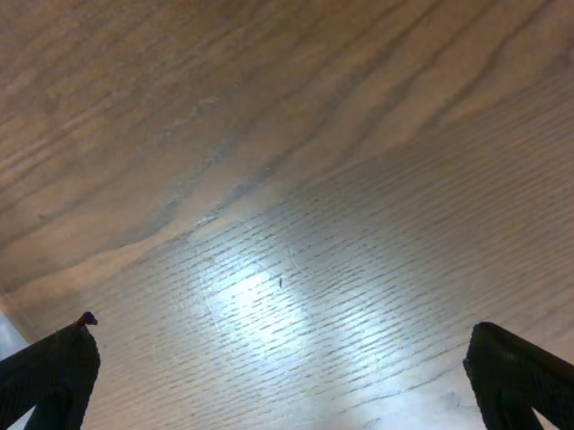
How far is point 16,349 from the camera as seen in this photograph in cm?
25.6

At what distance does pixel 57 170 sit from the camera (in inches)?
8.42

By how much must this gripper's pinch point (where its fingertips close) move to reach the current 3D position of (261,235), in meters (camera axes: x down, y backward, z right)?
(-0.022, -0.134, -0.013)

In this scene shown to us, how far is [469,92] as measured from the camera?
20.1 cm

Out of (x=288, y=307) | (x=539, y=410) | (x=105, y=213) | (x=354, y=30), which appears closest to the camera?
(x=539, y=410)

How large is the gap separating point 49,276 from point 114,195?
0.07 metres

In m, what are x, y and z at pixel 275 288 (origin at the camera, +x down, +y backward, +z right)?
(0.046, -0.242, -0.007)

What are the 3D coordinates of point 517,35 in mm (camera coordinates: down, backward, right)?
(-89, -191, 113)

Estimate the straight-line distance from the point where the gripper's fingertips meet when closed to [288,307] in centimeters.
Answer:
15.3

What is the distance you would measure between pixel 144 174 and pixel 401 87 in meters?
0.15

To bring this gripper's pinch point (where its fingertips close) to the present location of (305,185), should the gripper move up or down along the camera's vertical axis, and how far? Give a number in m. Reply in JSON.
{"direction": "up", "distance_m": 0.051}

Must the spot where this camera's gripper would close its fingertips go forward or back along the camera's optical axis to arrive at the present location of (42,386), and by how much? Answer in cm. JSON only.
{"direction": "back", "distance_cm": 1.9}

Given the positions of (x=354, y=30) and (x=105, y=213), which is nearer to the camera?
(x=354, y=30)

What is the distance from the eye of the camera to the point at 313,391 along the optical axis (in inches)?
10.69

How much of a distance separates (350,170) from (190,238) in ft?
0.33

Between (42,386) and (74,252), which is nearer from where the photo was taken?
(42,386)

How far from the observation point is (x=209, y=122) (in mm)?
205

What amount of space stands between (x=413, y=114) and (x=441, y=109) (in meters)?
0.01

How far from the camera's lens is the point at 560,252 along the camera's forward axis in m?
0.23

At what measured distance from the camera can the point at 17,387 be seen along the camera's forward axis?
69 millimetres

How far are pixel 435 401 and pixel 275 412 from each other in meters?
0.11

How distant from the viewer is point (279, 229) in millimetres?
227

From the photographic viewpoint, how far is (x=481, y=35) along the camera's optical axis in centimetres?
19.1

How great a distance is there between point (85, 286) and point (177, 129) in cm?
11.8

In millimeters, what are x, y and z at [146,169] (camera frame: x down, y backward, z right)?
(-26, -214, -78)

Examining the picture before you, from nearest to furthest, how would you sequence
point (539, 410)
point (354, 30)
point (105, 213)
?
point (539, 410), point (354, 30), point (105, 213)

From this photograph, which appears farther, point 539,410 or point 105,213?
point 105,213
